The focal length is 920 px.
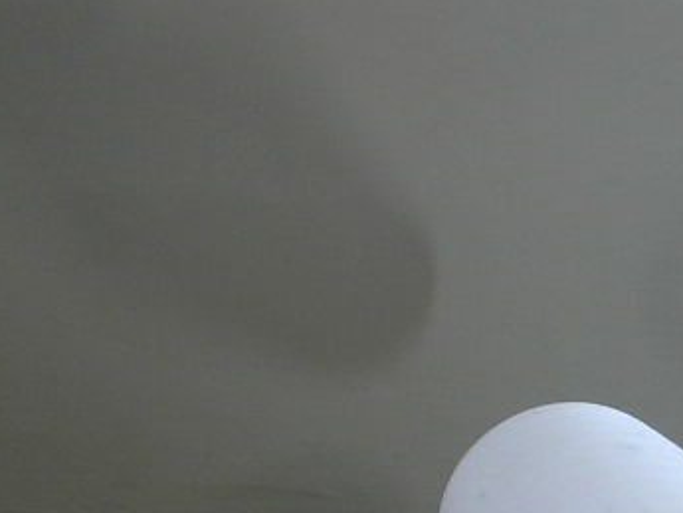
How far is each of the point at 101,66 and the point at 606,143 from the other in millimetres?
151

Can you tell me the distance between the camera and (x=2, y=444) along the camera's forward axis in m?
0.279

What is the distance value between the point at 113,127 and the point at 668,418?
195mm

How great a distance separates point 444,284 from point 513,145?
0.047 m

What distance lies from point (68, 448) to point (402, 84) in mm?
147

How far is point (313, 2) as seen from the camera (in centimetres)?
26.4

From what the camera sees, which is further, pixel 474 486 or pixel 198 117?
pixel 198 117

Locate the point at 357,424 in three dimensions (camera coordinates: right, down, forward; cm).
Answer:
(0.5, 5.2, 28.7)

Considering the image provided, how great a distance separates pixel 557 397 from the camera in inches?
11.48

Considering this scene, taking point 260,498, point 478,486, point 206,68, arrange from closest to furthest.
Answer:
point 478,486 → point 206,68 → point 260,498

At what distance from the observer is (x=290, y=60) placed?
26.6 centimetres

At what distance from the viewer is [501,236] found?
281 mm

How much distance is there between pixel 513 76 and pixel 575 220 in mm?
49

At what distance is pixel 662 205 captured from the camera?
0.929 ft

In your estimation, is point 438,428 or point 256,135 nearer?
point 256,135

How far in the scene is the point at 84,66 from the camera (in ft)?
0.859

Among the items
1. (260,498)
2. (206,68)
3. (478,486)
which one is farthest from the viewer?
(260,498)

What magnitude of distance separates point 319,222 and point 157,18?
2.93 inches

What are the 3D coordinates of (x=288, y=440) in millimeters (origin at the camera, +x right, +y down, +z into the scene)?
(-16, 56, 286)

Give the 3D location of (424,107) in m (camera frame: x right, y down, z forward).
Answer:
(0.025, -0.044, 0.272)

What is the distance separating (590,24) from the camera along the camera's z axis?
10.69 inches

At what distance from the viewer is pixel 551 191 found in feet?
0.917

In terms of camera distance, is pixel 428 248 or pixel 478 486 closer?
pixel 478 486
